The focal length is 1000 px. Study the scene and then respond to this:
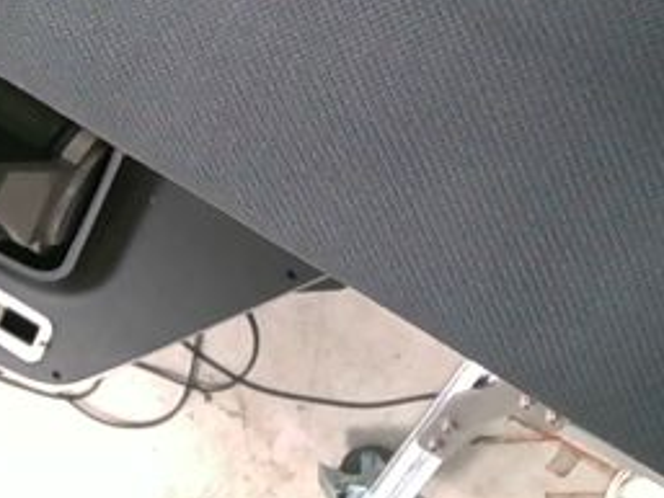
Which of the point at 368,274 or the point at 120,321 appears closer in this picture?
the point at 368,274

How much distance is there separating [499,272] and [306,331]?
1095mm

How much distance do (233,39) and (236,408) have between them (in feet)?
3.962

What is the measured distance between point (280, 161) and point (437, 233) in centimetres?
2.4

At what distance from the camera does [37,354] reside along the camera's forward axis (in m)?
0.923

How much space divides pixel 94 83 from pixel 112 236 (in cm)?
70.9

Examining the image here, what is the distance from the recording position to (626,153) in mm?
129

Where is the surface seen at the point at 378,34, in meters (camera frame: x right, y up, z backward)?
(0.006, 0.028, -0.130)

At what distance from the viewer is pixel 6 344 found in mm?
927

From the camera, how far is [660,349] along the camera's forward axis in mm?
140

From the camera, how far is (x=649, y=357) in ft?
0.463

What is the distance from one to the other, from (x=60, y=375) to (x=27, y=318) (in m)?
0.067

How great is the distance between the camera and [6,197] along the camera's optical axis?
27.95 inches

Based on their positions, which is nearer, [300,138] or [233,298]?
[300,138]

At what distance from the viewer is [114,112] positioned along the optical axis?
0.145 meters

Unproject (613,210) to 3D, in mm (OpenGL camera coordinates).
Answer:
(37, 5, -133)

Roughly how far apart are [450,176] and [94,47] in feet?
0.177

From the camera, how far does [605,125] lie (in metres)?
0.128

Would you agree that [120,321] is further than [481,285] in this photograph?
Yes

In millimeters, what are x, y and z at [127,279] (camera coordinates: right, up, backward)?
(-176, -26, -853)

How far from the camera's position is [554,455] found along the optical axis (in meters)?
1.218
